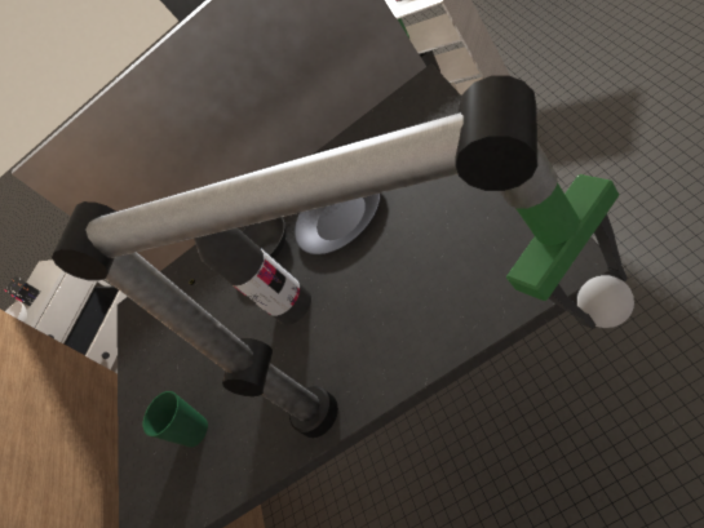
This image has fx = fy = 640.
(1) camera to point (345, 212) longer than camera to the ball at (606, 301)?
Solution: yes
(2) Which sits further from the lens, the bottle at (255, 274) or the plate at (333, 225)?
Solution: the plate
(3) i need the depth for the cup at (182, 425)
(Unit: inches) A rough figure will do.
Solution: 47 inches
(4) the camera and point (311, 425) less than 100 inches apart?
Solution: yes
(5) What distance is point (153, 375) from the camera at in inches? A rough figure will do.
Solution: 57 inches
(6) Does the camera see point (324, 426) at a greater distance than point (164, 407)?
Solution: no
